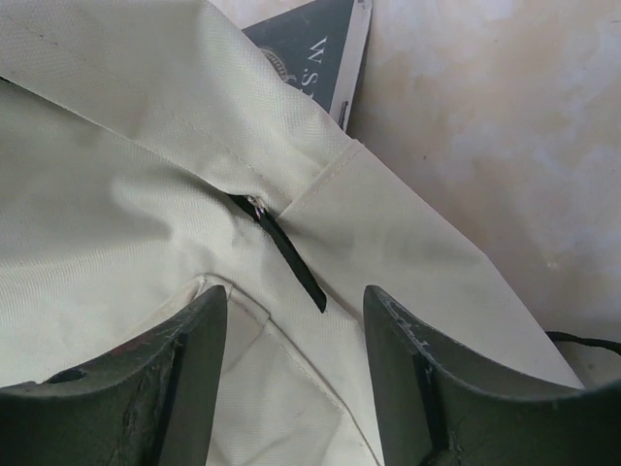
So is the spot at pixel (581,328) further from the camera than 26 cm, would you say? No
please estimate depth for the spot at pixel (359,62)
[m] 0.229 m, roughly.
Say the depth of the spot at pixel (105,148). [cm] The depth is 15.5 cm.
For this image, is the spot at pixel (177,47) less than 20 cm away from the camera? Yes
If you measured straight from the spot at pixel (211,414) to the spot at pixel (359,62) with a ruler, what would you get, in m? Straight line: 0.190 m.
